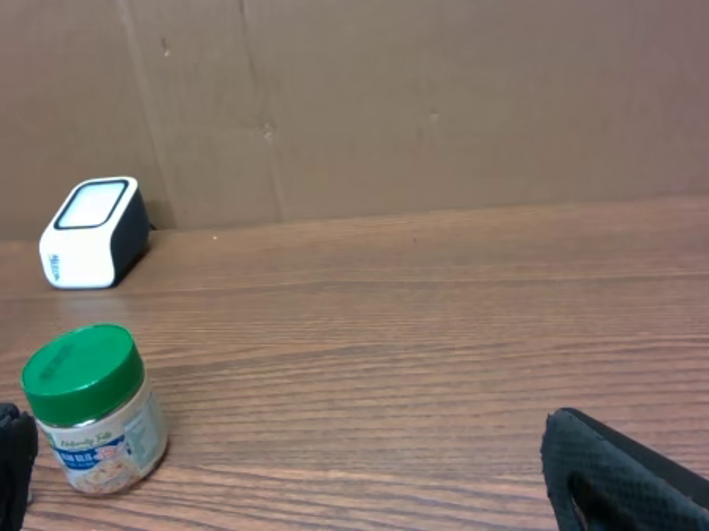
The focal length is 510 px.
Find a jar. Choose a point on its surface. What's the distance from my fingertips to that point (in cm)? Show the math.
Where the fingertips would meet: pixel (297, 432), depth ≈ 9.5 cm
Jar: pixel (87, 387), depth ≈ 27.9 cm
Ahead = object depth − fingertip depth = 27.9 − 9.5 = 18.4 cm
Right of the fingertips ≈ -11.5 cm
Down from the fingertips ≈ 4.4 cm
Total distance = √(ahead² + right² + down²) = √(18.4² + (-11.5)² + 4.4²) = 22.1 cm
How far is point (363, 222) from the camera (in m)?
0.618
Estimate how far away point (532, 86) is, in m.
0.537
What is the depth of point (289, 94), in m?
0.588
